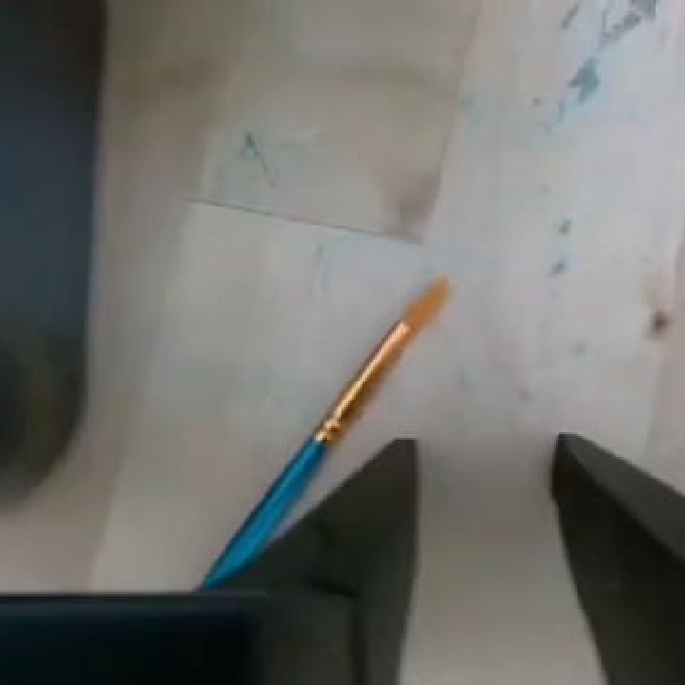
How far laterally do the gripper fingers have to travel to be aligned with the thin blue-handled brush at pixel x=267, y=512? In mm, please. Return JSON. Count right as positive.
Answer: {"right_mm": -36}
